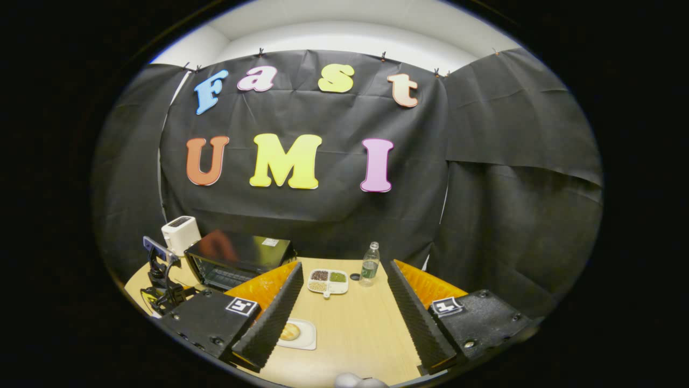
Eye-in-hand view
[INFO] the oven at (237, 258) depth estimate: 42.0 centimeters
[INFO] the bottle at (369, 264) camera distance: 59.3 centimeters
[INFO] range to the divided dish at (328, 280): 62.3 centimeters
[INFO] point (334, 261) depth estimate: 78.8 centimeters
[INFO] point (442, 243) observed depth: 89.3 centimeters
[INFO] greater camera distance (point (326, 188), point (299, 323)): Point (326, 188)
